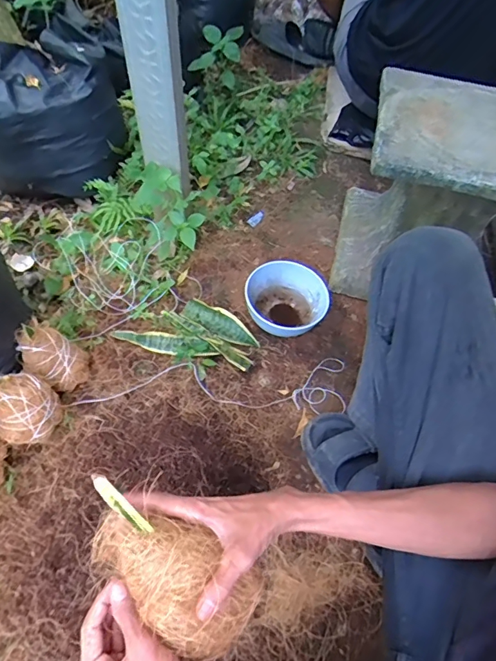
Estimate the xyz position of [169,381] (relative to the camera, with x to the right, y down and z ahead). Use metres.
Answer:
(-0.131, 0.086, 0.751)

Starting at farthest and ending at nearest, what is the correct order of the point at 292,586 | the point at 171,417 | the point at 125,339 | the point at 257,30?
the point at 257,30 > the point at 125,339 > the point at 171,417 > the point at 292,586

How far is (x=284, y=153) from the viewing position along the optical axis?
1.146m

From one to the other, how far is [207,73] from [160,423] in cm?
115.0

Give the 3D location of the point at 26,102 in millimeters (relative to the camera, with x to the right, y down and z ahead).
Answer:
(-408, -421, 828)

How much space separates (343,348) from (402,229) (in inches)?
9.72

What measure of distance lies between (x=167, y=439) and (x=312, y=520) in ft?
1.043

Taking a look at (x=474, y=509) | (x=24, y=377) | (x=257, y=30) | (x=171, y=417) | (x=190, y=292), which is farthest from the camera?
(x=257, y=30)

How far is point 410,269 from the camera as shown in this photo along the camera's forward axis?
42.5 centimetres

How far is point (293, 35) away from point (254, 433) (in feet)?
4.607

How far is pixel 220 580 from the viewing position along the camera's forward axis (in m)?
0.357

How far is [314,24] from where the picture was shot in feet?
5.249

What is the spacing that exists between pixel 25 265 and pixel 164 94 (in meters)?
0.431

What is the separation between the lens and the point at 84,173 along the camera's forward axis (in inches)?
37.15

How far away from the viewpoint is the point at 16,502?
638 mm

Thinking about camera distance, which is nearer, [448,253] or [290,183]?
[448,253]

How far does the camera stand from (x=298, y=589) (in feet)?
1.882

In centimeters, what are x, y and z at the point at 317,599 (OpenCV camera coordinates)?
(8.9, 34.2, 57.2)

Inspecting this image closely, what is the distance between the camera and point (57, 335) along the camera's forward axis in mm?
695

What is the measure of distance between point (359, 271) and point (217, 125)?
0.636m

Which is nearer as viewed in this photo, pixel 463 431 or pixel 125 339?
pixel 463 431

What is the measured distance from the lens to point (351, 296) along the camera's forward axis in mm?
893
